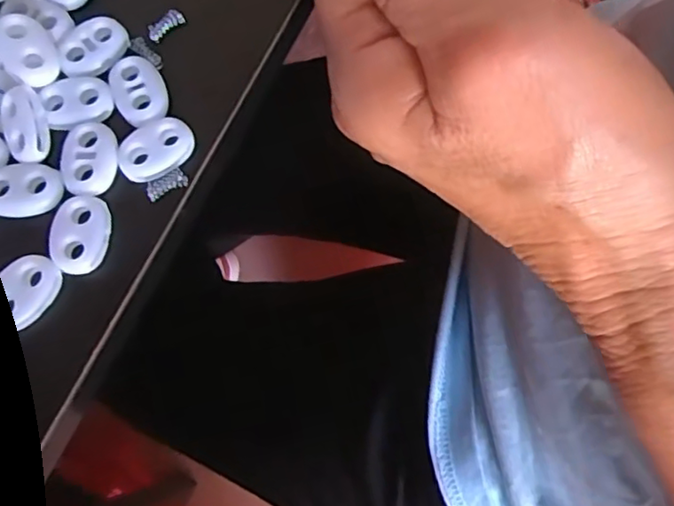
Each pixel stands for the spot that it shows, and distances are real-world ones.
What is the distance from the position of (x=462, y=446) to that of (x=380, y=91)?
0.614 ft

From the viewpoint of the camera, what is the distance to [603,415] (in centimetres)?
21.9

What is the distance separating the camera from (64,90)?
0.603ft

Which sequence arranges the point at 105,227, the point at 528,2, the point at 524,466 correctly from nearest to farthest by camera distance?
1. the point at 528,2
2. the point at 105,227
3. the point at 524,466

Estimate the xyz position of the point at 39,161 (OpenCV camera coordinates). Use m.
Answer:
(-0.086, -0.027, 0.179)

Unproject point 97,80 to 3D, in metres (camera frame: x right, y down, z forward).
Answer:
(-0.072, -0.052, 0.186)

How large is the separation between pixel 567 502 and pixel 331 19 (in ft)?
0.65

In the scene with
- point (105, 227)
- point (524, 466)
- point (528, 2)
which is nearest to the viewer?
point (528, 2)

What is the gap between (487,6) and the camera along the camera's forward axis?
0.370ft

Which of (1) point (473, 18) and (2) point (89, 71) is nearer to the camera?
(1) point (473, 18)

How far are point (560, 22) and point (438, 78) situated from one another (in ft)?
0.08

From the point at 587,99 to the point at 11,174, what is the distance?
154 millimetres

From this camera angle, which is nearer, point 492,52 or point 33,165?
point 492,52

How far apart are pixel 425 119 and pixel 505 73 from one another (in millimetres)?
20

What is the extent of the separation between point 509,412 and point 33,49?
21.5cm

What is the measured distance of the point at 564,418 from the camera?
0.22m

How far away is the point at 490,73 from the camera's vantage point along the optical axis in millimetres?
113

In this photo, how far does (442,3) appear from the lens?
0.12m

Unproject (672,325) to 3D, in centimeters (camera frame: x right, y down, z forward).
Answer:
(6.9, 1.5, 12.7)

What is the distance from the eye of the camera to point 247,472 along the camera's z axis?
387 millimetres

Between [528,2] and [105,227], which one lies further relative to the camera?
[105,227]

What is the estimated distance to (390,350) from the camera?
39.5 cm

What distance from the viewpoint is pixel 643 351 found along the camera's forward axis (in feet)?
0.43
